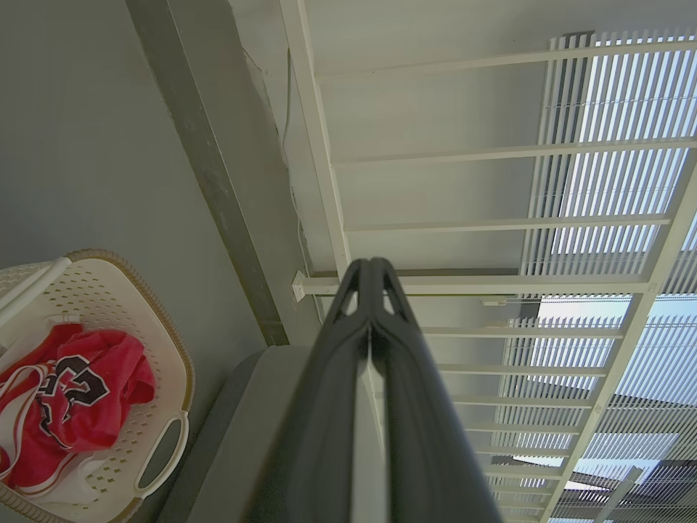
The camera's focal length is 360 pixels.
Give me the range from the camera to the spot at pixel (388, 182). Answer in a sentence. The range from the camera to the spot at pixel (388, 182) is 1059 mm.
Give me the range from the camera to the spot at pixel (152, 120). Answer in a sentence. The range from the camera to the spot at pixel (152, 120) is 624 mm.
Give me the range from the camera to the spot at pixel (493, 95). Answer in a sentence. The range from the camera to the spot at pixel (493, 95) is 889 mm.
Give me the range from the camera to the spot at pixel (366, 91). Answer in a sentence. The range from the camera to the spot at pixel (366, 91) is 933 mm.
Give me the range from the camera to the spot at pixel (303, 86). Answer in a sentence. The range from the camera to the spot at pixel (303, 86) is 726 mm.
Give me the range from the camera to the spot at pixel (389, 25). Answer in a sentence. The range from the camera to the spot at pixel (389, 25) is 805 mm.
